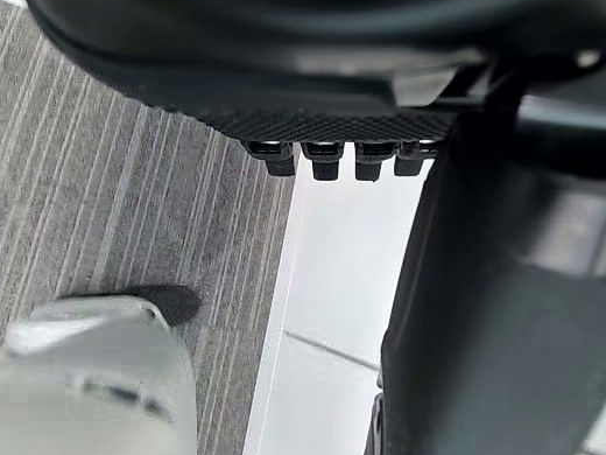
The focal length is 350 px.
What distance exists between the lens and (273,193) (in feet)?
2.312

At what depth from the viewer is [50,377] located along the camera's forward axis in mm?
196

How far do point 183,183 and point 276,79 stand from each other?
2.094 ft

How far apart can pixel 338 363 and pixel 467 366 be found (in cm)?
34.3

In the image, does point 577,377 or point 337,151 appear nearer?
point 577,377

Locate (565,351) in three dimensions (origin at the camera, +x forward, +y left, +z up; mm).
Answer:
(40, -33, -16)

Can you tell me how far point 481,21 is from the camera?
0.041 m

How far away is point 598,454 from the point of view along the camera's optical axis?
122 millimetres

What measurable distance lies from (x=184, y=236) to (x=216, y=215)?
66 millimetres

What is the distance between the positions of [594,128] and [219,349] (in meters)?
0.665

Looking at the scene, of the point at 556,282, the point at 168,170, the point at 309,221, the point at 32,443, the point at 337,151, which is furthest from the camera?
the point at 168,170

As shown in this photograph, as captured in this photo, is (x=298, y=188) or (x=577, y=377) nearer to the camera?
(x=577, y=377)

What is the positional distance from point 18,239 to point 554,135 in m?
0.698

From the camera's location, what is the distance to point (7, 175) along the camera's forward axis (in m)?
0.576

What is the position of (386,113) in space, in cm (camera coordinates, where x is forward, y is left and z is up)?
(6.0, -1.5, 2.0)

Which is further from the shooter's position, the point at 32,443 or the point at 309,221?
the point at 309,221

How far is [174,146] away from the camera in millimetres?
658

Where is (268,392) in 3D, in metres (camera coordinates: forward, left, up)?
(0.558, 0.053, -0.263)

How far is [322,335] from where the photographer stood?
1.365 ft

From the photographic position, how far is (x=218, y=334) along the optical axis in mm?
639

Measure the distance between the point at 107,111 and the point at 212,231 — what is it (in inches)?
10.33

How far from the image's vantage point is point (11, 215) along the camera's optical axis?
57.1 cm

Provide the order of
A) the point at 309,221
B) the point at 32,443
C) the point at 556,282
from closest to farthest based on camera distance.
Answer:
the point at 556,282 < the point at 32,443 < the point at 309,221
